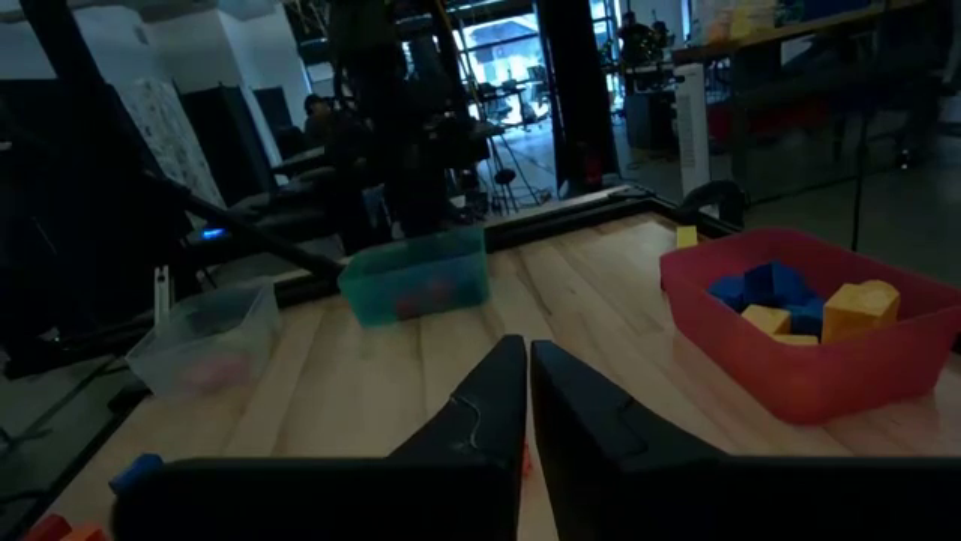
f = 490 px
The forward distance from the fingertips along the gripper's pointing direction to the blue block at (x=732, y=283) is 31.8 cm.
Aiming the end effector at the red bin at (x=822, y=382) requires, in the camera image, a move down.
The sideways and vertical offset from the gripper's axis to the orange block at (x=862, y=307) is 23.2 cm to the right and 7.4 cm down.
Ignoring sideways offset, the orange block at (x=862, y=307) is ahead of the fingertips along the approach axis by 18.9 cm.
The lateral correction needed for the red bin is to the right.
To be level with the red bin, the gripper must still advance 15.9 cm.
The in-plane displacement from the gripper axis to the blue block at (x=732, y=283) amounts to 21.5 cm to the right and 10.9 cm down.
